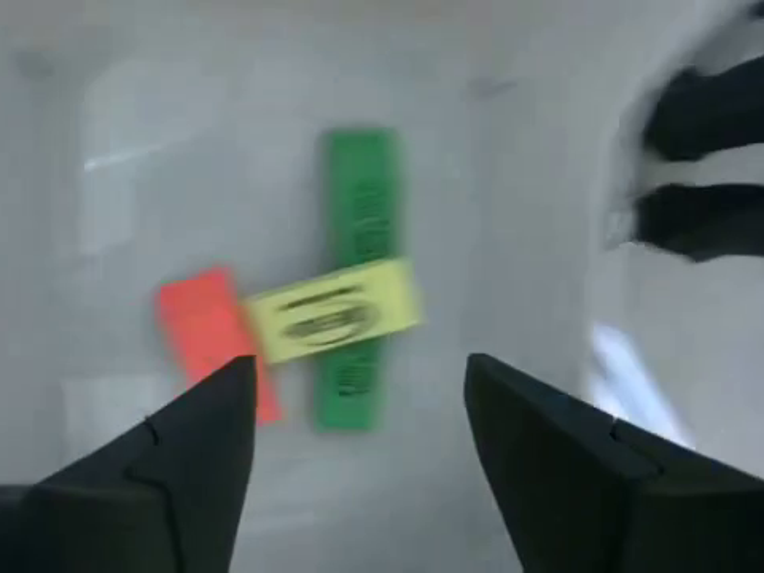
**In this image, is the green eraser at pixel (360, 209) less than 4 cm from the tips of the fingers?**
no

